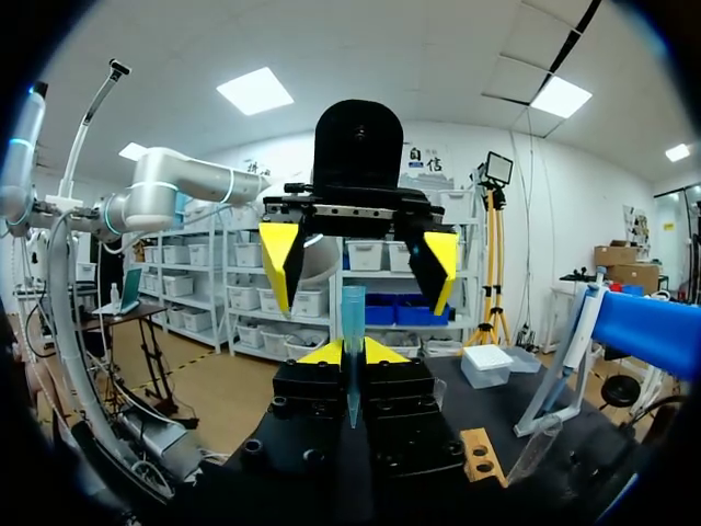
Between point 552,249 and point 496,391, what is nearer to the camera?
point 496,391

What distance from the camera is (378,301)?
212.0 centimetres

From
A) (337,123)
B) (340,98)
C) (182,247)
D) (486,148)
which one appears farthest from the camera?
(182,247)

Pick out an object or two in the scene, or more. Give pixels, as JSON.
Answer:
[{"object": "test tube", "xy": [353, 318]}]

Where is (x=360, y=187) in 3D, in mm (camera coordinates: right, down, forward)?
(4, -50, 163)

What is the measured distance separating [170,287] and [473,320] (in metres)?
3.445

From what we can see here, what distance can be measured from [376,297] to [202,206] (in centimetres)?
215.0

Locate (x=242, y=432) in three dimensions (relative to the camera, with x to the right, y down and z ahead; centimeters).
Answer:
(-69.1, 108.1, 97.8)

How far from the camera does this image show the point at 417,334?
2066mm

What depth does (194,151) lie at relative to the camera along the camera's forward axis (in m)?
2.633

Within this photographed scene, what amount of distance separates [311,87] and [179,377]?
292.5 cm

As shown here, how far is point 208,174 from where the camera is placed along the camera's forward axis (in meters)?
0.427

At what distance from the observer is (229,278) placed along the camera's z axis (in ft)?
7.754

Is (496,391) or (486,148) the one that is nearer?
(496,391)

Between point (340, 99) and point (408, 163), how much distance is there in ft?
3.271

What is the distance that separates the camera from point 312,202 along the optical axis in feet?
0.507

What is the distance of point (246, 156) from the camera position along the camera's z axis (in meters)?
2.666

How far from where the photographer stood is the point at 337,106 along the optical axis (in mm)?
145
